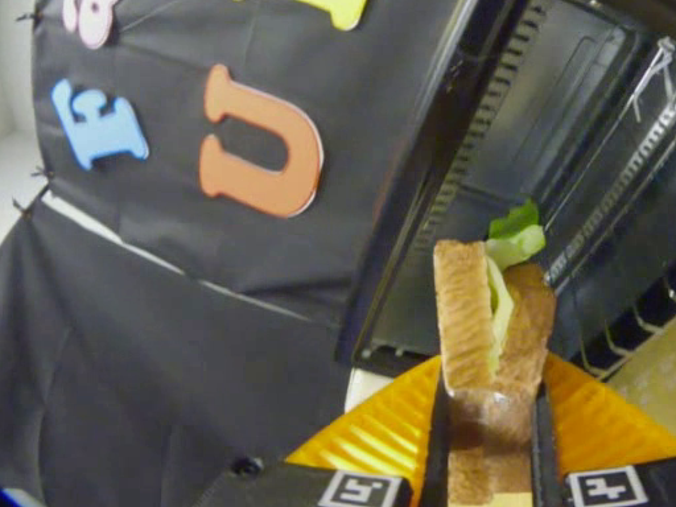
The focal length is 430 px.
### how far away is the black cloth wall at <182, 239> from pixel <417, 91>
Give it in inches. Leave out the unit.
28.1

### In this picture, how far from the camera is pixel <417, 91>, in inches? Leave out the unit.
24.5

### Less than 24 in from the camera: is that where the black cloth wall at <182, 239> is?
nope

